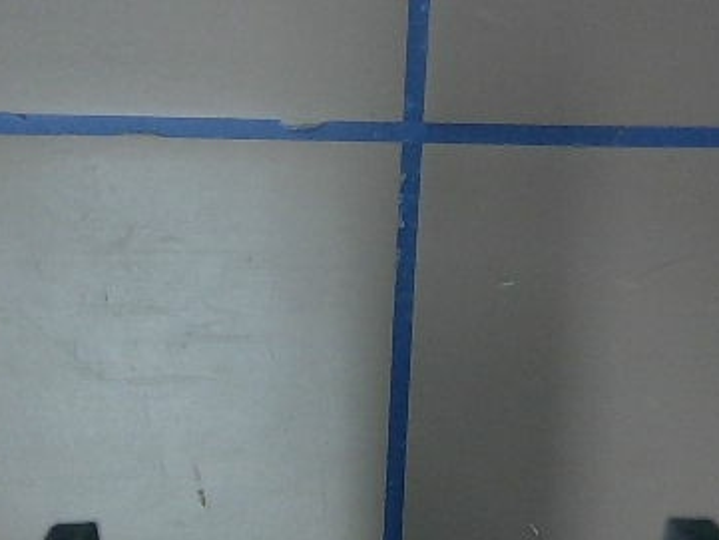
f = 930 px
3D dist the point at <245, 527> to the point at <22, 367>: 6in
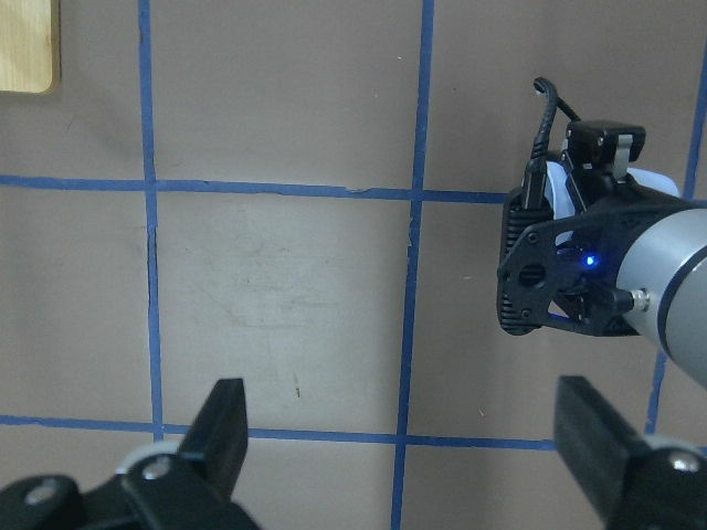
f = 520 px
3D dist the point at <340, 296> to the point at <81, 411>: 11in
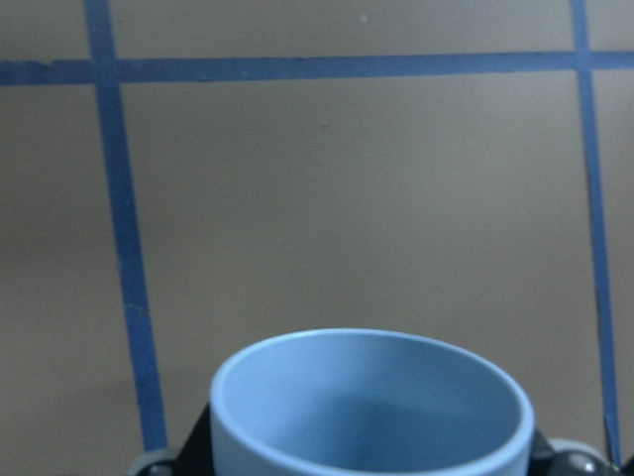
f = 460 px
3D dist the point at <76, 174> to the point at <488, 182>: 8in
